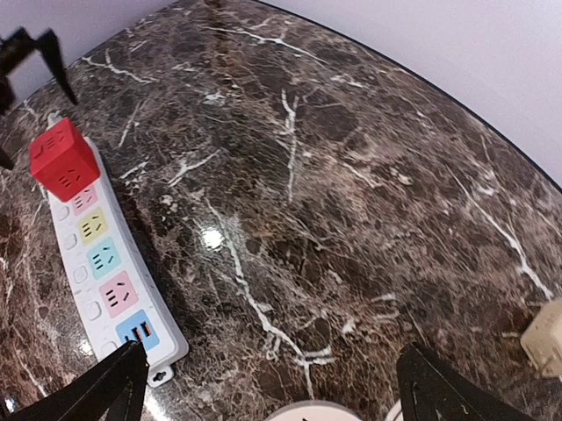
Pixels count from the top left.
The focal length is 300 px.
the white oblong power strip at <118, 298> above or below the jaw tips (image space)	Above
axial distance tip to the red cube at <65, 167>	191 millimetres
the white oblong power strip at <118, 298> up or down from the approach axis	Down
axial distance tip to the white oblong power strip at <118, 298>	117 millimetres
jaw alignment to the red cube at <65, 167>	Left 215 millimetres, up 17 millimetres
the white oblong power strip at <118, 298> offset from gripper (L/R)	Left 138 millimetres
